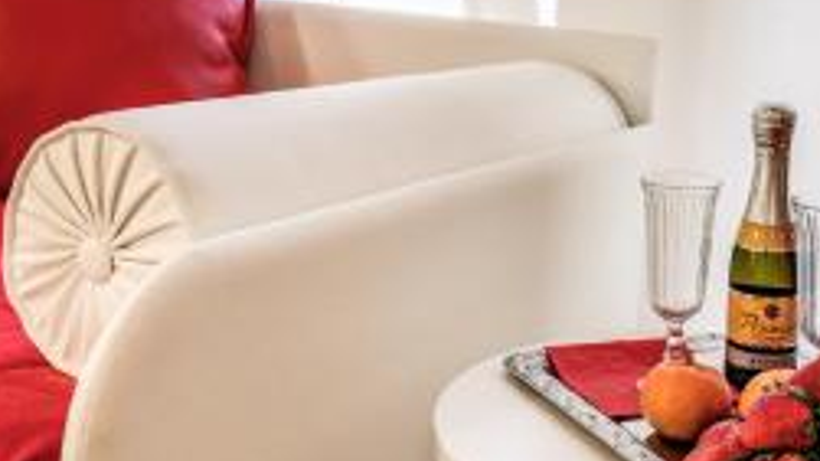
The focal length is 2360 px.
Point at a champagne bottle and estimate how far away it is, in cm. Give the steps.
Position in the image: (766, 259)
Endpoints: (756, 374), (775, 106)
Size in pixels = √((775 − 756)² + (374 − 106)²) = 269 px
Real size ≈ 21.9 cm
Distance from the camera = focal length × real size ÷ size in pixels = 2360 × 21.9 ÷ 269 = 192.1 cm
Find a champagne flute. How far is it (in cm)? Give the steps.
Position in the image: (677, 250)
Endpoints: (674, 361), (681, 171)
Size in pixels = √((681 − 674)² + (361 − 171)²) = 190 px
Real size ≈ 15.7 cm
Distance from the camera = focal length × real size ÷ size in pixels = 2360 × 15.7 ÷ 190 = 195.0 cm
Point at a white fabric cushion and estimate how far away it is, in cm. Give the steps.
Position in the image: (253, 174)
Endpoints: (4, 253), (586, 76)
Size in pixels = √((586 − 4)² + (253 − 76)²) = 608 px
Real size ≈ 50.1 cm
Distance from the camera = focal length × real size ÷ size in pixels = 2360 × 50.1 ÷ 608 = 194.5 cm
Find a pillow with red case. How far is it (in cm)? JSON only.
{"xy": [47, 8], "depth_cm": 247.6}
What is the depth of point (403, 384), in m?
2.007
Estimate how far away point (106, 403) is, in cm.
174.2
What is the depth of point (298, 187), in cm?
196.5
